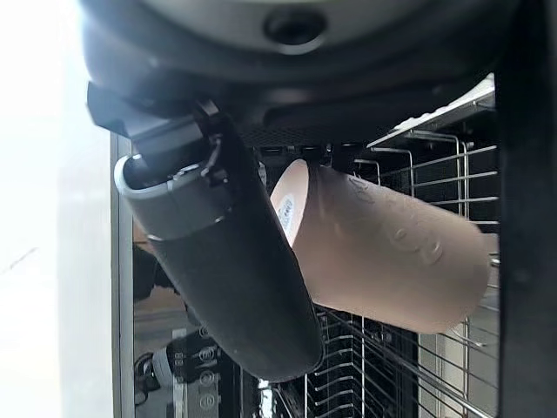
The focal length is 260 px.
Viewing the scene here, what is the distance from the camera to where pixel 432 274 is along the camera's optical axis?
0.10m

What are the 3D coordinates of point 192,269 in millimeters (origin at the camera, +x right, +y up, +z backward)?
(-20, -12, -63)

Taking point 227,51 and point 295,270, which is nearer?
point 227,51

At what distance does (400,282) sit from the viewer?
0.329 ft

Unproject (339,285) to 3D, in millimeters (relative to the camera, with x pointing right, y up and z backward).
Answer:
(23, -25, -99)

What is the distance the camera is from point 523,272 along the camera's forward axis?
0.162 ft

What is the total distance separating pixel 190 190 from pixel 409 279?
0.285 ft

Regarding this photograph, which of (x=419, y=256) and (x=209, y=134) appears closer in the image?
(x=209, y=134)

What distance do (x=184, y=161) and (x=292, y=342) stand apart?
6.0 centimetres

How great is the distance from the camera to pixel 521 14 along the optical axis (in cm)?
4.5

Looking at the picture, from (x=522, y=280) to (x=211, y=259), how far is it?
63mm

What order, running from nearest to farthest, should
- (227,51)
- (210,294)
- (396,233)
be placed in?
(227,51) < (210,294) < (396,233)

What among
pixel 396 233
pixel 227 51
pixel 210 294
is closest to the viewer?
pixel 227 51

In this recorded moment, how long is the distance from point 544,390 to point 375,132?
6.4 centimetres

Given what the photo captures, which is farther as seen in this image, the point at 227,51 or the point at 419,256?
the point at 419,256

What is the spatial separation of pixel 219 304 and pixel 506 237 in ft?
0.21

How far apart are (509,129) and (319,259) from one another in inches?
2.49

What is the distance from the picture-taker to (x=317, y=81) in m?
0.05

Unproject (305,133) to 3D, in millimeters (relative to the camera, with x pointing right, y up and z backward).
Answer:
(7, 22, -70)

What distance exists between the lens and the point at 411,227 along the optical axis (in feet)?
0.33

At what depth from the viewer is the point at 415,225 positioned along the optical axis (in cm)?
10.2

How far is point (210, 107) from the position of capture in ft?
0.18

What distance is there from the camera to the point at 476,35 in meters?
0.05
